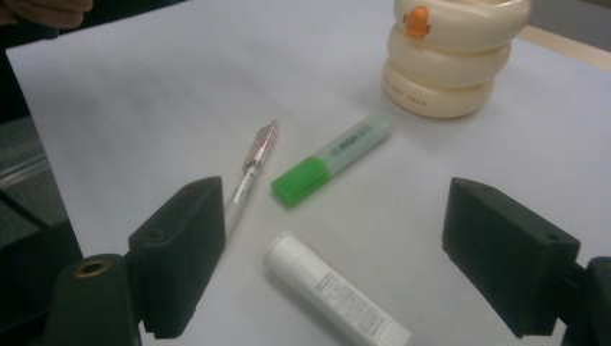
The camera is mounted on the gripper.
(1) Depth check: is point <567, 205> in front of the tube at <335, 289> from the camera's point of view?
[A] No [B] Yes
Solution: A
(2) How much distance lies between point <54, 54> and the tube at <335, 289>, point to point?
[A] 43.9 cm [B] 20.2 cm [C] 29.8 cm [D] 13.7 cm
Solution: A
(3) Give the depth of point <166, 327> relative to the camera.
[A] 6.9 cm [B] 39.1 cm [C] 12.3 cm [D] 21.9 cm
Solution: A
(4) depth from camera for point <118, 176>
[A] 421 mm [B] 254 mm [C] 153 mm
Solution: B
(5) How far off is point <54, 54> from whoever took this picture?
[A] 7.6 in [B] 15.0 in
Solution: B
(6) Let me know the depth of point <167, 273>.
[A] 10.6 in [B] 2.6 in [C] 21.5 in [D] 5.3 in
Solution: B
